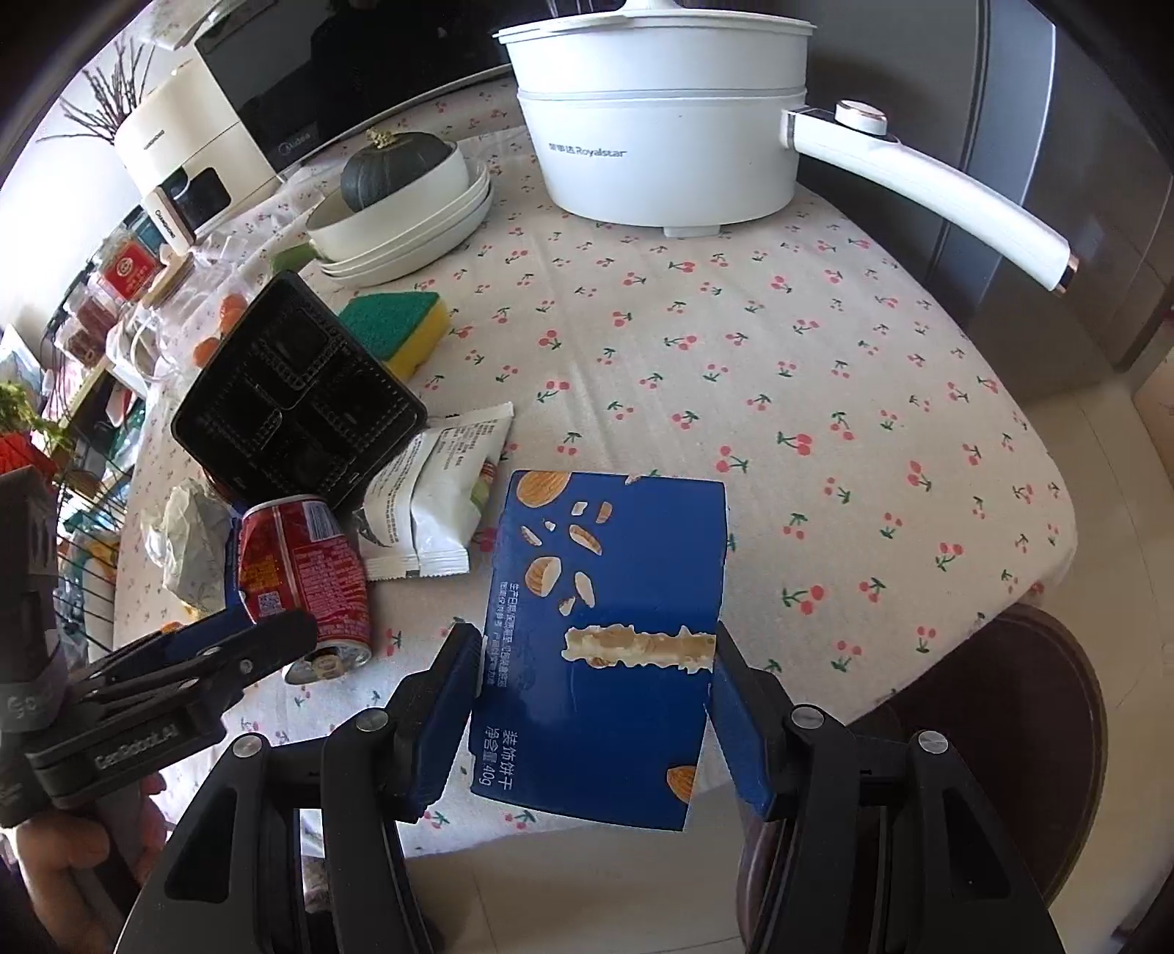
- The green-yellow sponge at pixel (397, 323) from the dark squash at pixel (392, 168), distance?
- I get 16.1 centimetres.
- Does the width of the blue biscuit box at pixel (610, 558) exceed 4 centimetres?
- Yes.
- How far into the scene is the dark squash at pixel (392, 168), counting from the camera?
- It's about 25.4 centimetres away.
